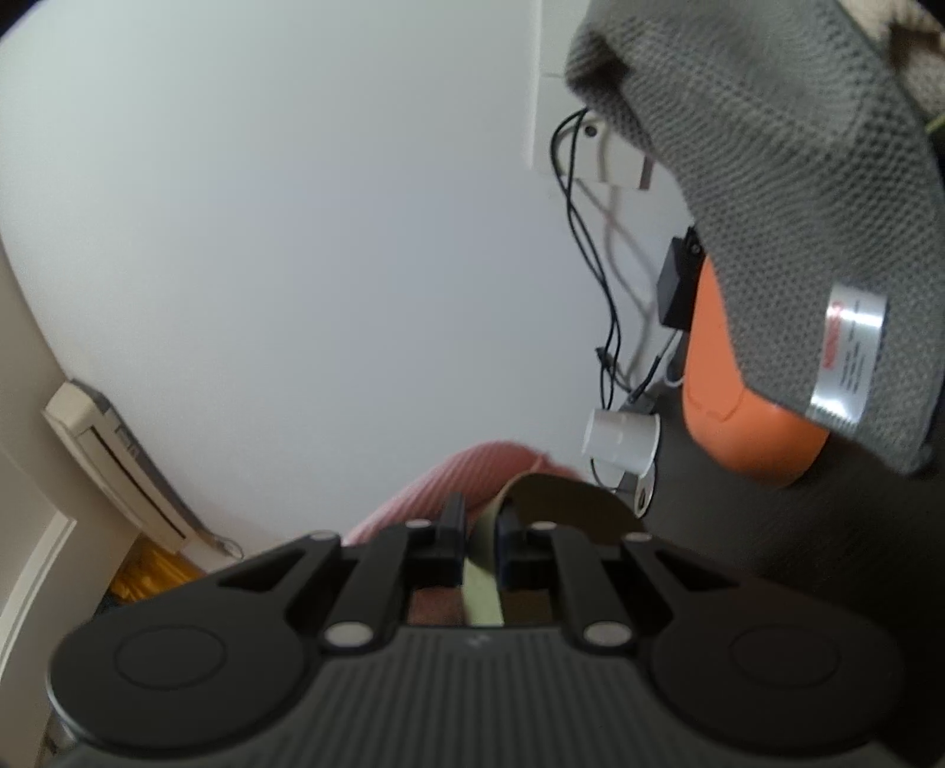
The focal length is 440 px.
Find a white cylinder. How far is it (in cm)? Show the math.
Pixel: (621, 438)
Edge pixels: (617, 465), (626, 412)
Size in pixels = sqrt((626 - 617)^2 + (465 - 412)^2) = 54 px
Real size: about 5.3 cm
Depth = focal length * real size / size in pixels = 440 * 5.3 / 54 = 43.2 cm
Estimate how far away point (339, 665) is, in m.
0.048
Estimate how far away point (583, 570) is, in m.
0.074
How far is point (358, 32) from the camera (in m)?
0.265
